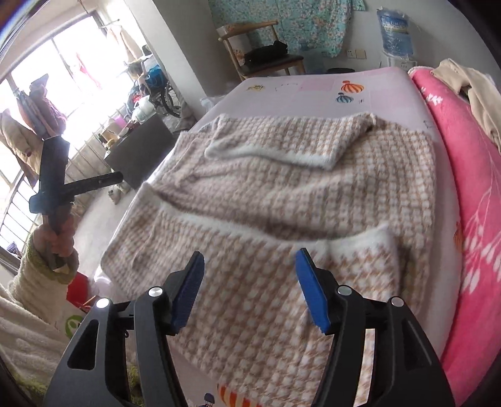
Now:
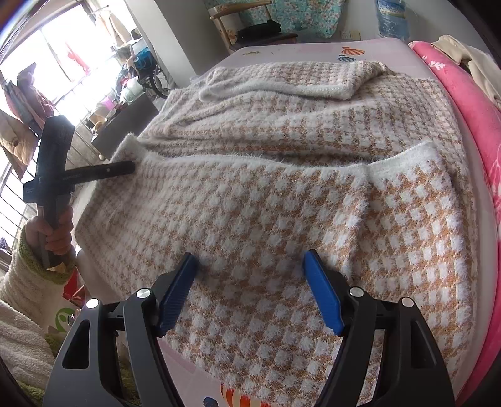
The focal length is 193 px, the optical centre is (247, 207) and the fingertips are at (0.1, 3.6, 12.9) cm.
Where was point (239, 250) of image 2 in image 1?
[231, 298]
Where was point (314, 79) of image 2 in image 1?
[304, 144]
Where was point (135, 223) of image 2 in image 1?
[157, 267]
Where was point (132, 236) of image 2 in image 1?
[156, 278]
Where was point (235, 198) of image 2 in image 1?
[229, 263]
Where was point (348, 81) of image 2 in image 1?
[332, 150]
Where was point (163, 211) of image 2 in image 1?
[179, 265]
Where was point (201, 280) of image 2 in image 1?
[204, 316]
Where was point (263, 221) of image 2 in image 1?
[248, 280]
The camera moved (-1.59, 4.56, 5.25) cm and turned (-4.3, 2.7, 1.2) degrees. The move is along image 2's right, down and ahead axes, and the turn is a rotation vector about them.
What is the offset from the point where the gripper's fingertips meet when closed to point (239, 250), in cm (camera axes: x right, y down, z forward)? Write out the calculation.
Same point in image 1: (231, 298)
Lens distortion: too large to triangulate
Depth by eye ~ 11.2 cm
Right of the camera = (x - centre x) * depth / focal length = (239 - 247) * 11.2 / 193 = -0.5 cm
Down from the camera = (y - centre y) * depth / focal length = (250 - 207) * 11.2 / 193 = 2.5 cm
Offset = (right, down, depth) - fingertips = (-0.5, 2.5, 11.2) - (0.1, 3.6, 12.9) = (-0.6, -1.1, -1.7) cm
Between the fingers? maybe
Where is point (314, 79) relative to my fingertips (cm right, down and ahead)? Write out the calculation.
Same point in image 1: (304, 144)
Lens distortion: too large to triangulate
Depth by eye ~ 17.2 cm
Right of the camera ~ 7.4 cm
Down from the camera ~ -14.2 cm
Offset = (right, down, depth) - fingertips = (7.4, -14.2, 17.2) - (0.1, 3.6, 12.9) = (7.3, -17.8, 4.3) cm
Between the fingers? no
